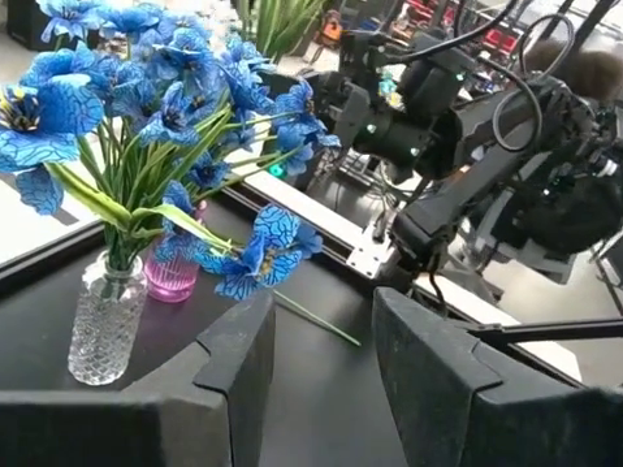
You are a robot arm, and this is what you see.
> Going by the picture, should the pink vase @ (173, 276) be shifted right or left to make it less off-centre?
Right
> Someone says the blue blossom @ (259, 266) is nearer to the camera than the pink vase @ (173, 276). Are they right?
Yes
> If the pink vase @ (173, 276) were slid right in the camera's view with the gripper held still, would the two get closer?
Yes
